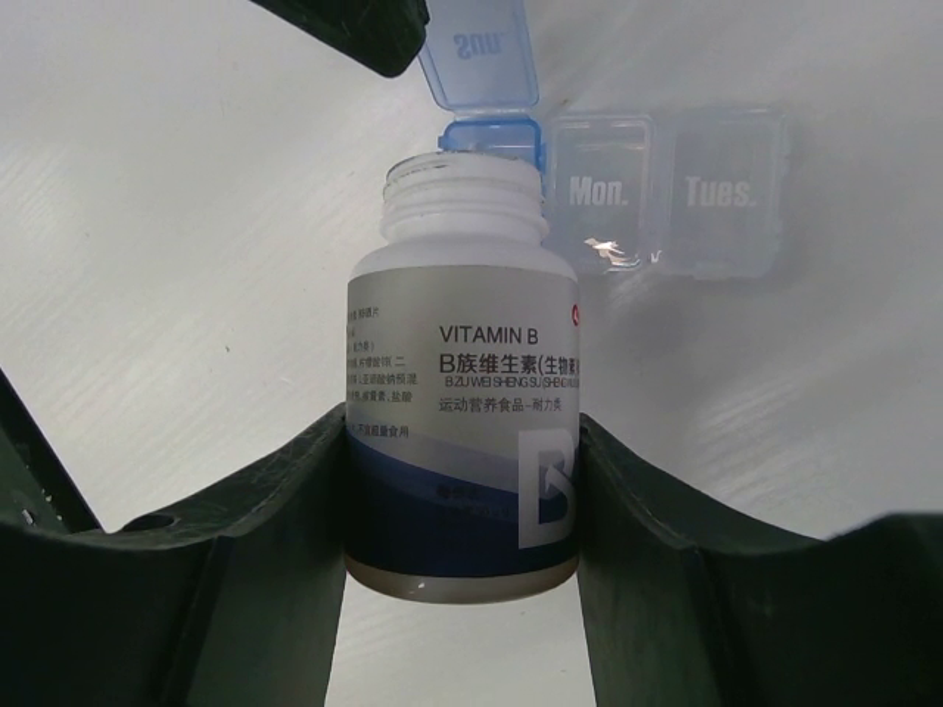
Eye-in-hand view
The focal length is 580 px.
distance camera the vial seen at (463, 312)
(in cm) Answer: 10.2 centimeters.
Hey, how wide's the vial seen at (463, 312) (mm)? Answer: 45 millimeters.
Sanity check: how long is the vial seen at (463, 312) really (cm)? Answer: 8.3 centimeters.
